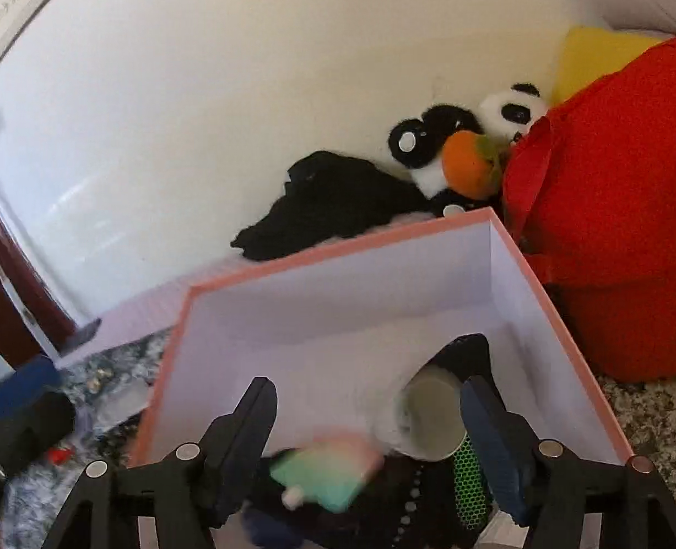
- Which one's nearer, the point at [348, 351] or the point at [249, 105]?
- The point at [348, 351]
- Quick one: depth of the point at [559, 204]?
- 28.2 cm
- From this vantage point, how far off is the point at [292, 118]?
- 60.3 cm
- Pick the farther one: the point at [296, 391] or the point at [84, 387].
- The point at [84, 387]
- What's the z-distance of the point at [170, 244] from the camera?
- 76.8 cm
